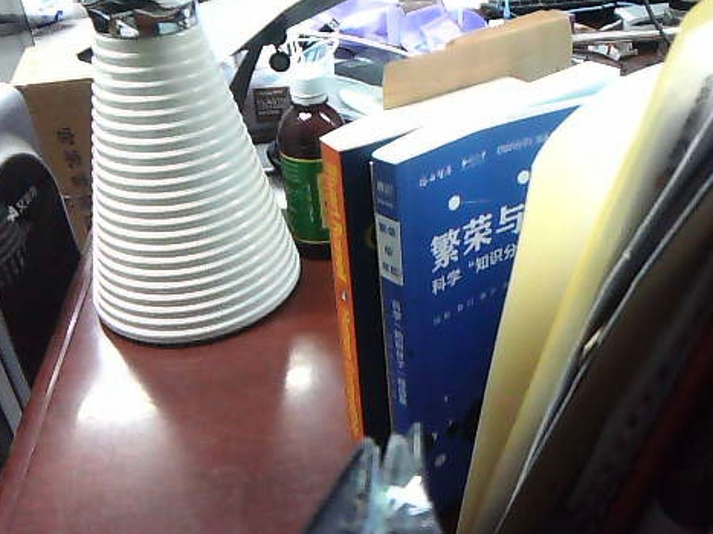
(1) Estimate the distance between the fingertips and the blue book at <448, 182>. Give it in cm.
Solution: 23.2 centimeters.
